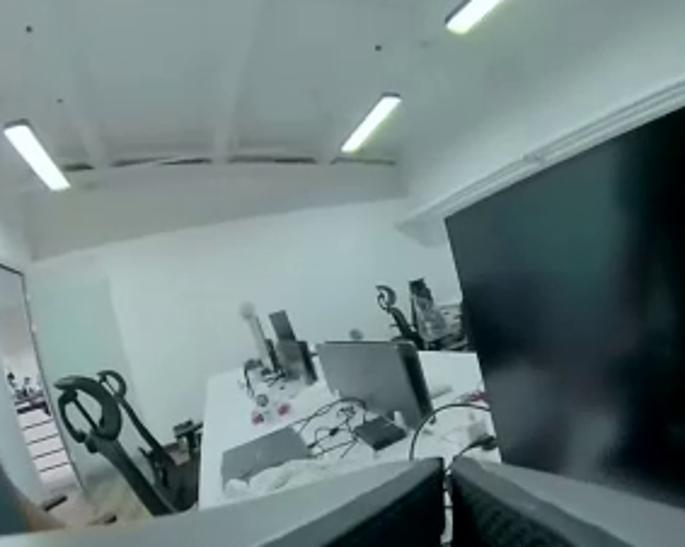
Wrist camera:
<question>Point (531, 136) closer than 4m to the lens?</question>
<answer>yes</answer>
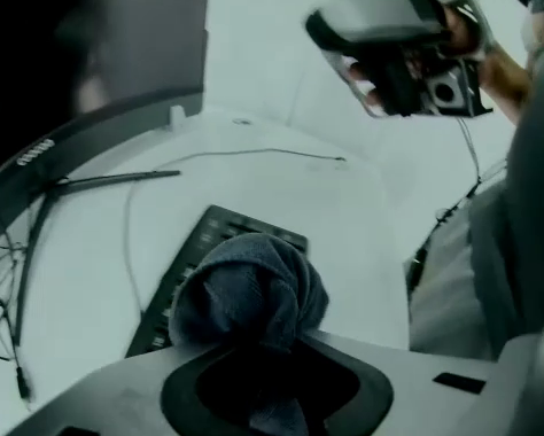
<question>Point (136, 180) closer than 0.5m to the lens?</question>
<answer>yes</answer>
